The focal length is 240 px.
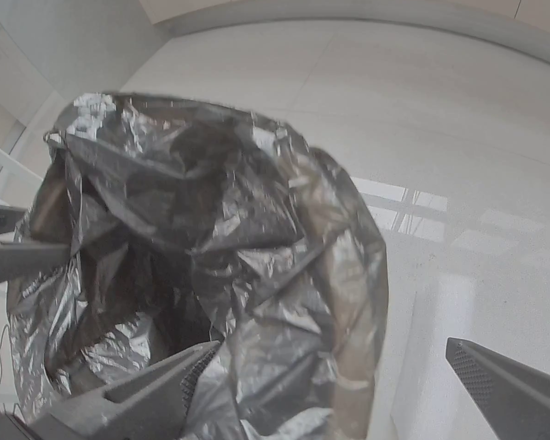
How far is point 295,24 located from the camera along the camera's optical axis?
2.097 ft

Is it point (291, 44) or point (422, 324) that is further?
point (291, 44)

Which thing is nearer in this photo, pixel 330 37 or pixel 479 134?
pixel 479 134

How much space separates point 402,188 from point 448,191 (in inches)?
2.91

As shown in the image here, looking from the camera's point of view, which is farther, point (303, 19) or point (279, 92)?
point (303, 19)

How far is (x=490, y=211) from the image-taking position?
0.854ft

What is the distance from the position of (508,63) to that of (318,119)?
0.548 meters

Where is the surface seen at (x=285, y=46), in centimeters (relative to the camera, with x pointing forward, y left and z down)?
(58.4, -0.9, -48.3)

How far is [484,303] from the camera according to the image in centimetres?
22.0

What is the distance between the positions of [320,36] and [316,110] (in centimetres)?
33.2

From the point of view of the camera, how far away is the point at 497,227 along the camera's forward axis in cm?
24.9

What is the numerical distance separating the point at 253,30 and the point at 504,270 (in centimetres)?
93.8

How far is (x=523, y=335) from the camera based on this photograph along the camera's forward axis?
18.2 centimetres

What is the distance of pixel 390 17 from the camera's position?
0.507m

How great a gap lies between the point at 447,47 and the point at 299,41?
1.317 feet

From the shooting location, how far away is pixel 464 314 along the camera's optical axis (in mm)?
226

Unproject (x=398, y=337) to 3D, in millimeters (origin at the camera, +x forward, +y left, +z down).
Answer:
(246, -145, 145)

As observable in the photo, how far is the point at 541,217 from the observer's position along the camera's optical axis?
224 millimetres

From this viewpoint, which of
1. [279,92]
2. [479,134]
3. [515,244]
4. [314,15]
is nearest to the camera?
[515,244]

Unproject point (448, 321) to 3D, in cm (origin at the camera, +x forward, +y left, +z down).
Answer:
(23.0, -21.1, 12.9)

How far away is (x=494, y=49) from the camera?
1.268 ft

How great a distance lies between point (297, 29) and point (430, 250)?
0.731m

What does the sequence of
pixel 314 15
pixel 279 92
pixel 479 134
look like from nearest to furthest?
pixel 479 134 → pixel 279 92 → pixel 314 15
